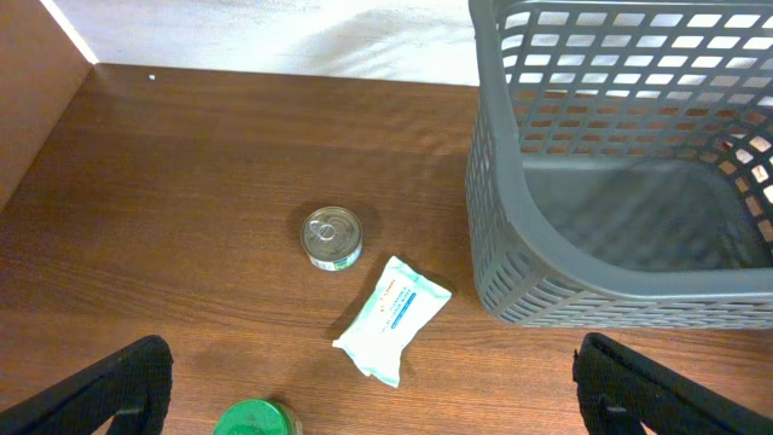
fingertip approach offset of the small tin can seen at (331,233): 35.5 centimeters.
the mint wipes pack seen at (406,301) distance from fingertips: 35.9 centimeters.
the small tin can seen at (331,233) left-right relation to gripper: Left.
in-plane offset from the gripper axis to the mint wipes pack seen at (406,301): 2.2 centimeters right, 21.1 centimeters down.
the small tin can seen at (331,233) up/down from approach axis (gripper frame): 15.8 centimeters down.
